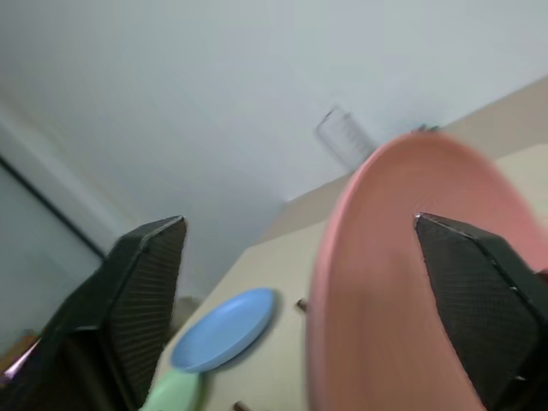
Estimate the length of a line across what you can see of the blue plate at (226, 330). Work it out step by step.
Actual size ≈ 20.6 cm
Edge pixels: (175, 367), (275, 297)
Apparent size = √((275 - 175)² + (367 - 297)²) = 122 px
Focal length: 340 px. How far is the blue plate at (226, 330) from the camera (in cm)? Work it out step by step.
Distance = focal length · actual size / apparent size = 340 · 20.6 / 122 = 57.4 cm
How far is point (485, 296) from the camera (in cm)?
7.0
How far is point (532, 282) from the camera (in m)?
0.063
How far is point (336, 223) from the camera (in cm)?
10.2
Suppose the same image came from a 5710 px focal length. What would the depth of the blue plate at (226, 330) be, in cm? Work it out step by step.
Distance = focal length · actual size / apparent size = 5710 · 20.6 / 122 = 964.1 cm
